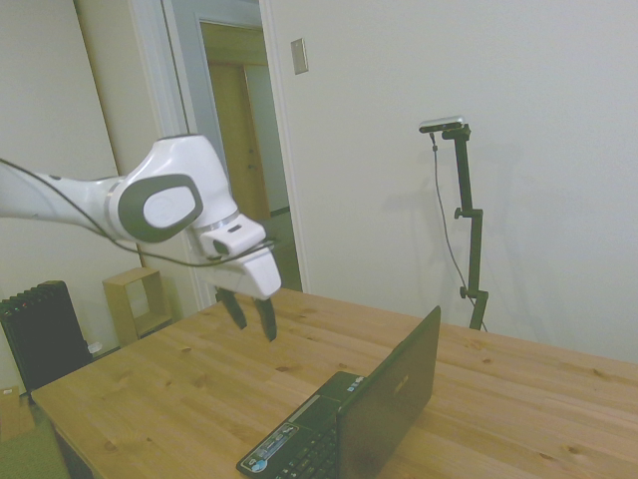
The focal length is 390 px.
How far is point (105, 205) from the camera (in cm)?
52.1
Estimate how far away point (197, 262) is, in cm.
69.0
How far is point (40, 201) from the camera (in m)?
0.50
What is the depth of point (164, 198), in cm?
50.2
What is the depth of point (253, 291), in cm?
59.6
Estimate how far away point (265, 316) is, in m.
0.63
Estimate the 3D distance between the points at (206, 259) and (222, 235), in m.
0.12
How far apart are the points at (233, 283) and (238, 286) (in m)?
0.01
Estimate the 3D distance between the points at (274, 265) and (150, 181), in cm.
20.5
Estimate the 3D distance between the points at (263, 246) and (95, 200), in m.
0.24
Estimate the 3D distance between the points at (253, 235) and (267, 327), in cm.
16.7
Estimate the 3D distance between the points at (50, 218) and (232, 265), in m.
0.25
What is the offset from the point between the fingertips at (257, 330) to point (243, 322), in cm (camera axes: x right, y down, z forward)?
-3.0, -0.9, 2.6
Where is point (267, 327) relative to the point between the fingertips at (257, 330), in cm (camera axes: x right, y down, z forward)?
2.4, -1.7, -5.1
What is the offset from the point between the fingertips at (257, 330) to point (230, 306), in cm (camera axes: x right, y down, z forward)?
-4.9, -4.1, 0.5
